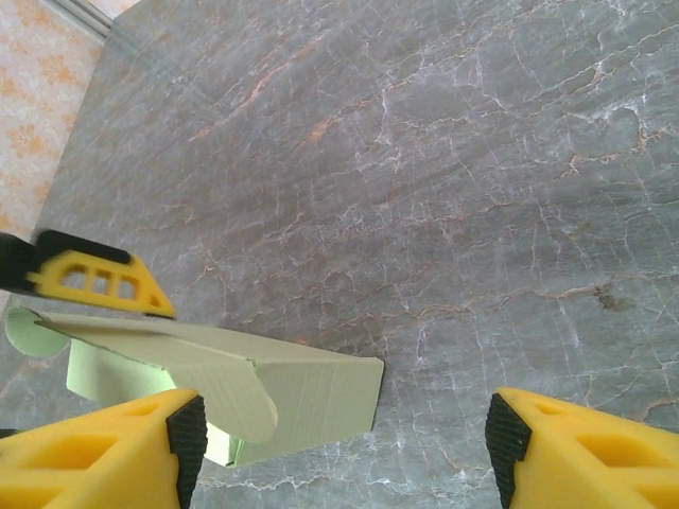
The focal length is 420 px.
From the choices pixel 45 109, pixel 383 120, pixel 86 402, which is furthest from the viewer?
pixel 45 109

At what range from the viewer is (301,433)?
0.187 m

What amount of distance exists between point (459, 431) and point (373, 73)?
0.847 ft

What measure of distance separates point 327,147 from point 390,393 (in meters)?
0.190

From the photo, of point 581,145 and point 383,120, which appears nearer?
point 581,145

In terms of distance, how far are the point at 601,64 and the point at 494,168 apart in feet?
0.255

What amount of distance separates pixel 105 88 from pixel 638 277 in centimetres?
73.9

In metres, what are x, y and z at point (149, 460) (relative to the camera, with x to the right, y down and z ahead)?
(-0.033, 0.035, 0.069)

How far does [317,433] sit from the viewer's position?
0.196 metres

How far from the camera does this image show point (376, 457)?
0.228 m

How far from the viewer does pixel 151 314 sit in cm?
19.8

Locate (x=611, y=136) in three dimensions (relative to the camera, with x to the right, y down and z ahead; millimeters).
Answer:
(138, -59, 211)

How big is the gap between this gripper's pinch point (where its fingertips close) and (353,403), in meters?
0.133

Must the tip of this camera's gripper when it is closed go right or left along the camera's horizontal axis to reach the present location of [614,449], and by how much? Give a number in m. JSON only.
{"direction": "right", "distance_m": 0.045}

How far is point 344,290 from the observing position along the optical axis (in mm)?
275

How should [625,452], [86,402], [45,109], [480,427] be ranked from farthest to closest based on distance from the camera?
[45,109] > [86,402] > [480,427] > [625,452]

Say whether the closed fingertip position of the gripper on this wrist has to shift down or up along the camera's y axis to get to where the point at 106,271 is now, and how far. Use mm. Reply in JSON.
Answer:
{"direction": "up", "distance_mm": 26}

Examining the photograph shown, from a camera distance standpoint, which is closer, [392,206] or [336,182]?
[392,206]

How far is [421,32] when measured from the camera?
1.008 feet

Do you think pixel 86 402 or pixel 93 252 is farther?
pixel 86 402

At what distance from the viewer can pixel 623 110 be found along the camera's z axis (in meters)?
0.212

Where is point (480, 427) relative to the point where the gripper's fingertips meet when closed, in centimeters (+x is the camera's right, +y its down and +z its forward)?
(6.7, 5.2, 11.0)

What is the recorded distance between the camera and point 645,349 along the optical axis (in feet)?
0.581

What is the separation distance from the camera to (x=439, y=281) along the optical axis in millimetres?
239

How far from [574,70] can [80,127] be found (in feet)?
2.313

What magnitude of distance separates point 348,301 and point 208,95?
315 millimetres

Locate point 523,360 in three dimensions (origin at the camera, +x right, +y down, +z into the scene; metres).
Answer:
(0.088, 0.054, 0.202)
